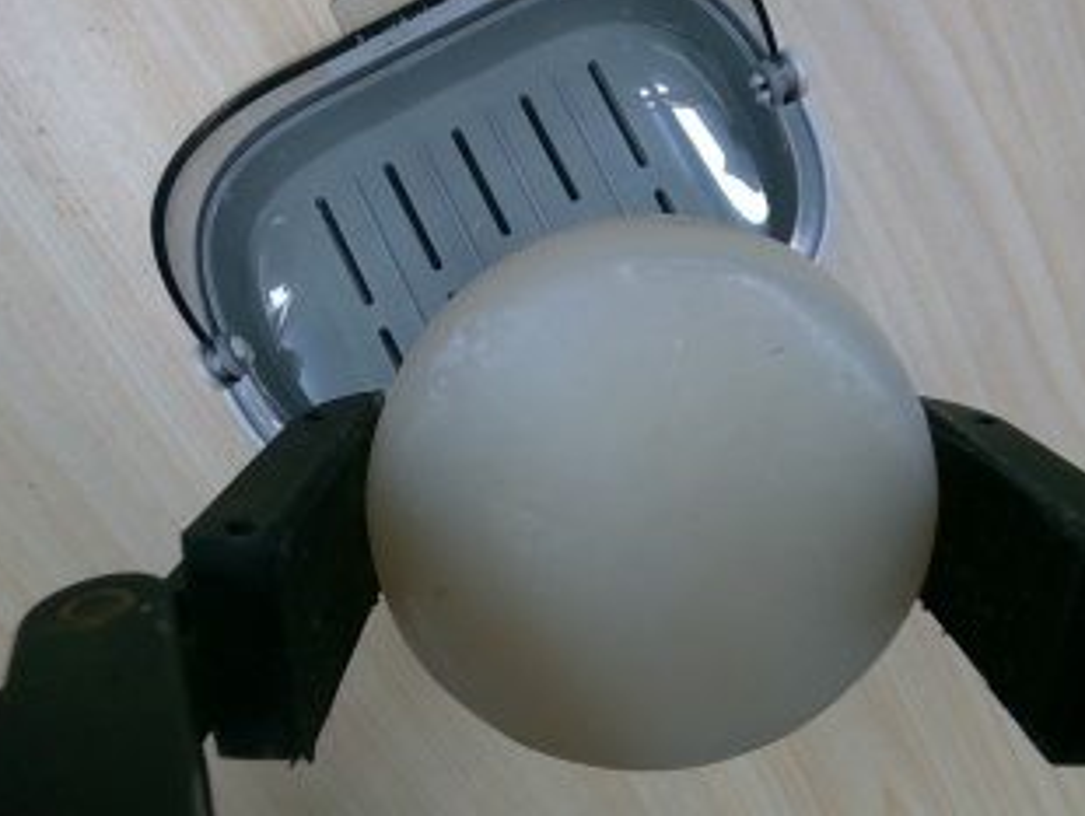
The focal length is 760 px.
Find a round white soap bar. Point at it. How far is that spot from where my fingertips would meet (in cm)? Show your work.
Where the fingertips would meet: at (632, 439), depth ≈ 11.2 cm
Round white soap bar: at (652, 467), depth ≈ 7.8 cm
Ahead = object depth - fingertip depth = 7.8 - 11.2 = -3.4 cm
Right of the fingertips ≈ -0.1 cm
Down from the fingertips ≈ 0.1 cm
Distance = √(ahead² + right² + down²) = √((-3.4)² + (-0.1)² + 0.1²) = 3.4 cm
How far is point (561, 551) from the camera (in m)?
0.08
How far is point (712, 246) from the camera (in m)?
0.08
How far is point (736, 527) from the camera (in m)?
0.08
